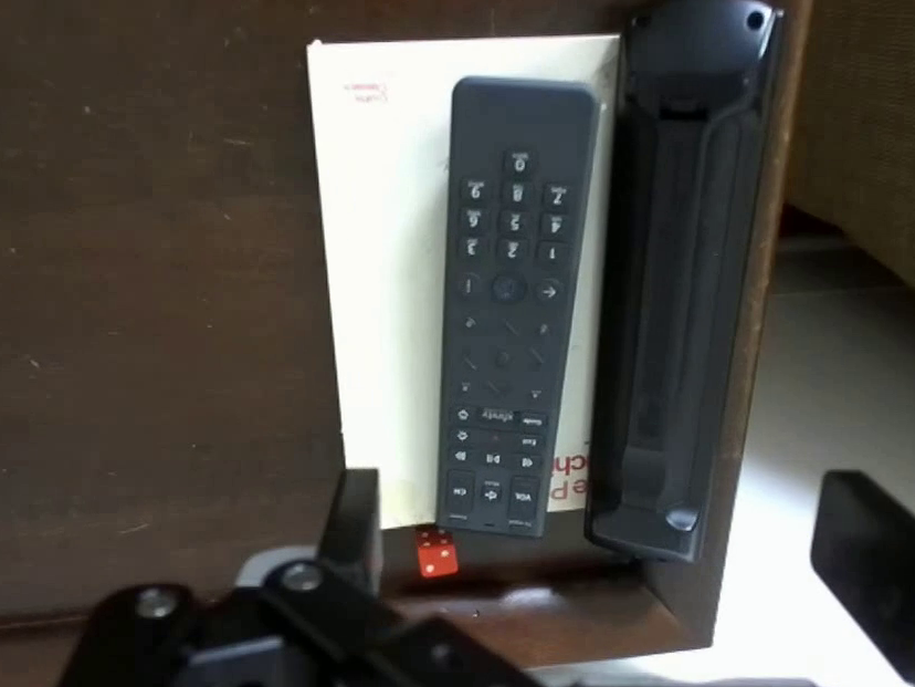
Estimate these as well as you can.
- required jaw opening for the black remote control: 0.045 m
- distance between the black remote control located at (513, 309) and the small red die located at (437, 553): 0.120 m
- object length the black remote control: 0.170 m
